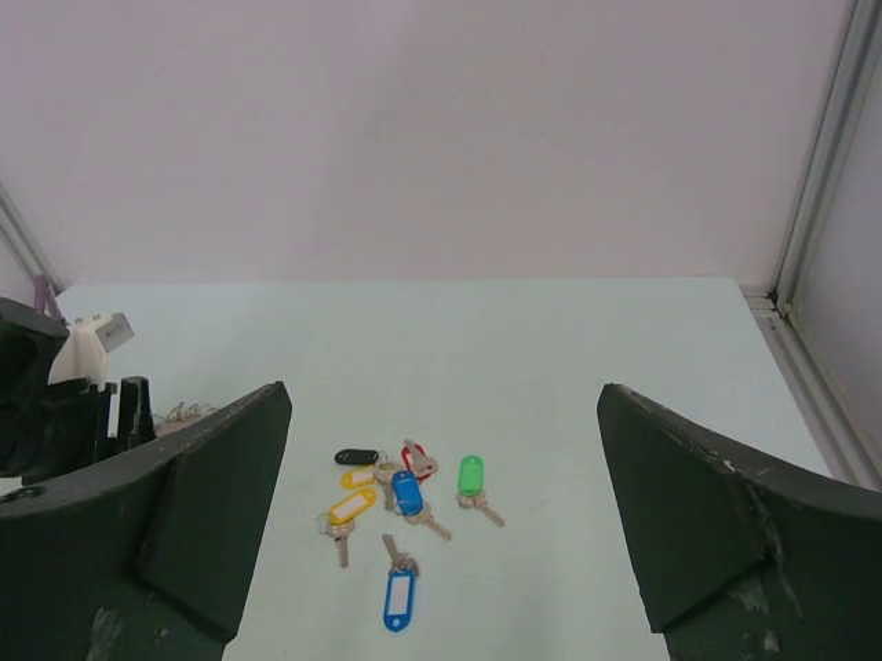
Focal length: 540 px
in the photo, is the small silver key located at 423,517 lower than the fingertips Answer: yep
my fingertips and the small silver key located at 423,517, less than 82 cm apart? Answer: yep
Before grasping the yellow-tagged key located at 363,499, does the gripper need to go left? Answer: yep
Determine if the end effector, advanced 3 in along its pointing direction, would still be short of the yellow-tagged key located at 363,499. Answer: yep
